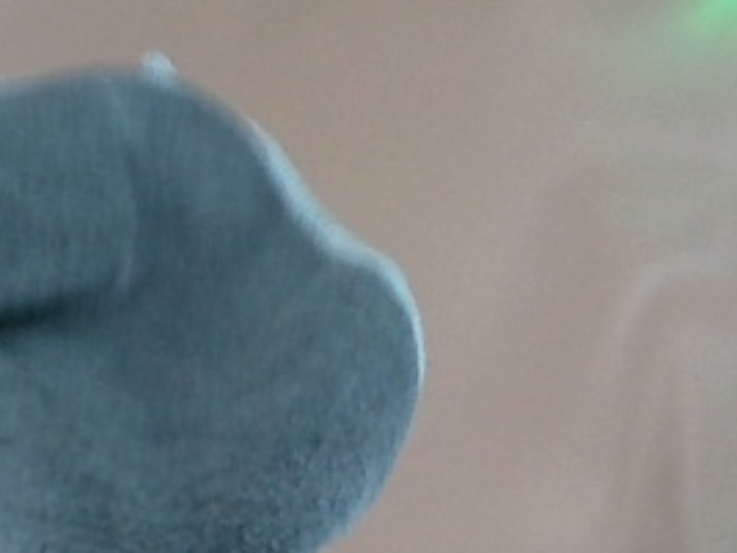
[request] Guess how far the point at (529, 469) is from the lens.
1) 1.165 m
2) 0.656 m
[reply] 2
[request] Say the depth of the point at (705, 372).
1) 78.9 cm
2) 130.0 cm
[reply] 1
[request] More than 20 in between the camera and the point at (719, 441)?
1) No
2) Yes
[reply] 2
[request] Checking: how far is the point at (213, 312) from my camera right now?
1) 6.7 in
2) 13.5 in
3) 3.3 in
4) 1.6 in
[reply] 1
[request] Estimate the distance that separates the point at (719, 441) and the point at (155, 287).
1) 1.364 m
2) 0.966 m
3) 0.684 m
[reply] 3
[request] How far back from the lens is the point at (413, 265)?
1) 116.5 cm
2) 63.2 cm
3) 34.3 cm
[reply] 2
